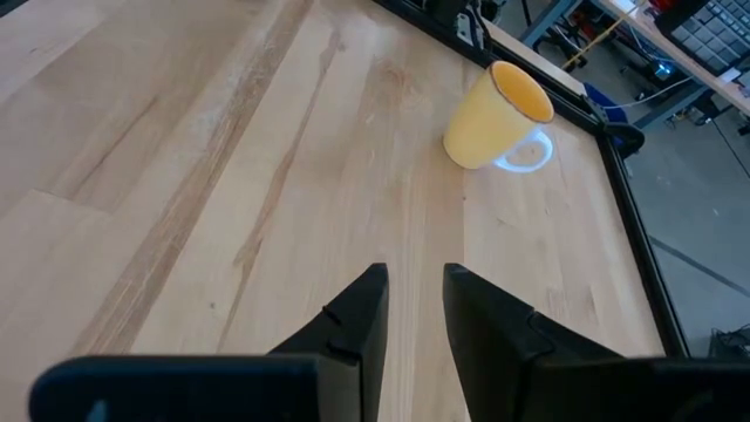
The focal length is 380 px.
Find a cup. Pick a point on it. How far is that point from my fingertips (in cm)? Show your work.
Where the fingertips would meet: pixel (414, 278), depth ≈ 10.9 cm
Cup: pixel (504, 111), depth ≈ 37.4 cm
Forward = object depth − fingertip depth = 37.4 − 10.9 = 26.5 cm
Right of the fingertips ≈ 11.5 cm
Down from the fingertips ≈ -12.0 cm
Total distance = √(forward² + right² + down²) = √(26.5² + 11.5² + (-12.0)²) = 31.3 cm
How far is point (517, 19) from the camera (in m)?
3.230
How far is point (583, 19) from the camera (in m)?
3.669
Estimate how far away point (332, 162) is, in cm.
35.9
